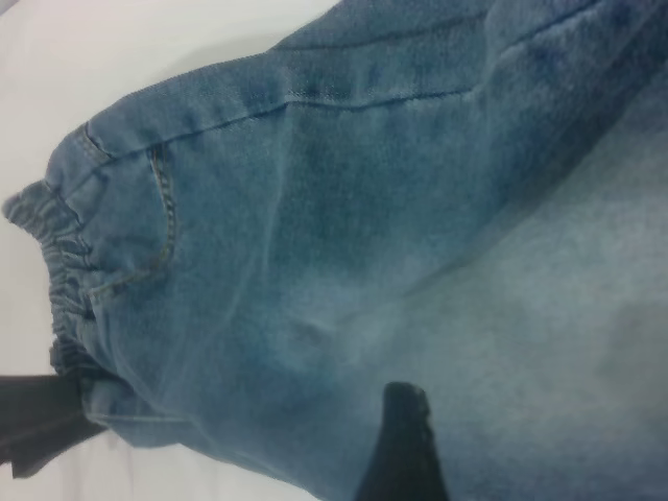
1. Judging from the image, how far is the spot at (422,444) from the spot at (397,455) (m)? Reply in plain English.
My estimate is 0.005 m.
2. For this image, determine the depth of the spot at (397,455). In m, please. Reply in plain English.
Maybe 0.096 m.
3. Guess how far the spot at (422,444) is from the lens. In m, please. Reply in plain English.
0.099 m or so.
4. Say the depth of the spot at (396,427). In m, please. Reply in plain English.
0.105 m.
